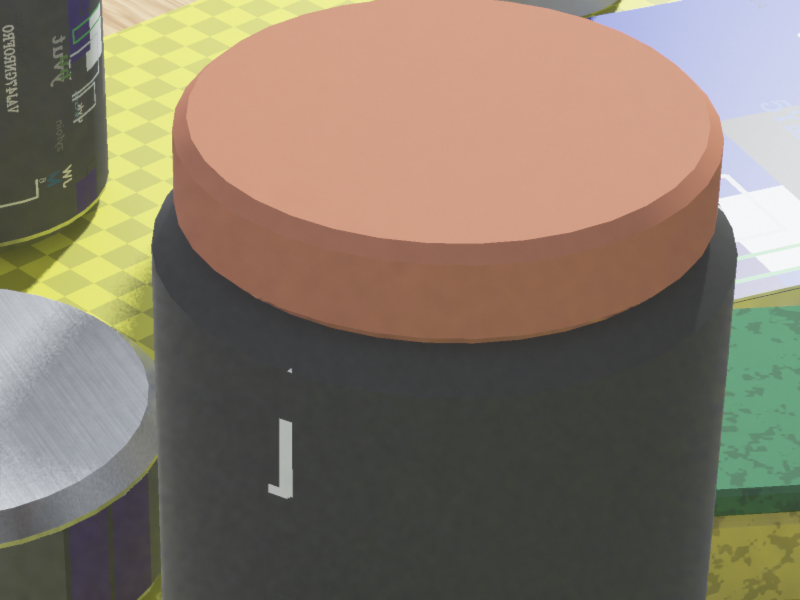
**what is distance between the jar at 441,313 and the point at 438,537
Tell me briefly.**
Approximately 3.3 cm.

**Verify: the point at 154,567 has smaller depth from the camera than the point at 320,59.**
Nope.

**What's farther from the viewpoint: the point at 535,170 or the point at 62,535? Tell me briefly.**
Looks like the point at 62,535.

